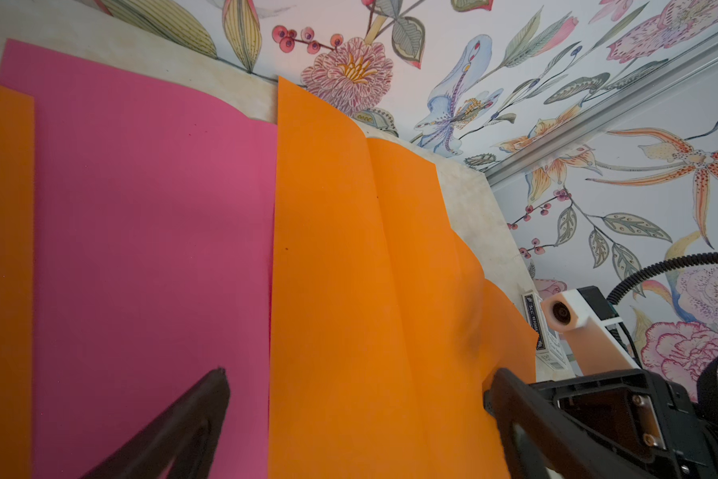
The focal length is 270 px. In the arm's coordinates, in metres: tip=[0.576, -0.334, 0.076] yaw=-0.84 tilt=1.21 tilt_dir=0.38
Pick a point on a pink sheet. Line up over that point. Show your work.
Pink sheet: pixel (146, 249)
Where the gripper would land: (283, 397)
Offset right in the picture ≈ -0.073 m
Offset up in the picture ≈ 0.048 m
Picture right, in the arm's axes = (cos(yaw), sin(yaw)) = (cos(-0.84), sin(-0.84)) = (0.667, -0.745)
Picture up, in the arm's axes = (-sin(yaw), cos(yaw)) = (0.745, 0.667)
Move = offset right × picture right + offset up × picture up = -0.073 × (0.667, -0.745) + 0.048 × (0.745, 0.667) = (-0.013, 0.086) m
New position = tip + move = (0.576, -0.334) + (-0.013, 0.086) = (0.563, -0.248) m
Distance to move = √((-0.013)² + 0.086²) = 0.087 m
Lined up already (within 0.02 m)? 0.087 ≥ 0.02, so no
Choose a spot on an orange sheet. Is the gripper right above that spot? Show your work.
Orange sheet: pixel (354, 269)
Where the gripper would land: (283, 397)
Offset right in the picture ≈ 0.042 m
Offset up in the picture ≈ 0.077 m
Picture right, in the arm's axes = (cos(yaw), sin(yaw)) = (cos(-0.84), sin(-0.84)) = (0.667, -0.745)
Picture up, in the arm's axes = (-sin(yaw), cos(yaw)) = (0.745, 0.667)
Move = offset right × picture right + offset up × picture up = 0.042 × (0.667, -0.745) + 0.077 × (0.745, 0.667) = (0.085, 0.020) m
New position = tip + move = (0.576, -0.334) + (0.085, 0.020) = (0.661, -0.314) m
Distance to move = √(0.085² + 0.020²) = 0.087 m
Lined up (within 0.02 m)? 0.087 ≥ 0.02, so no
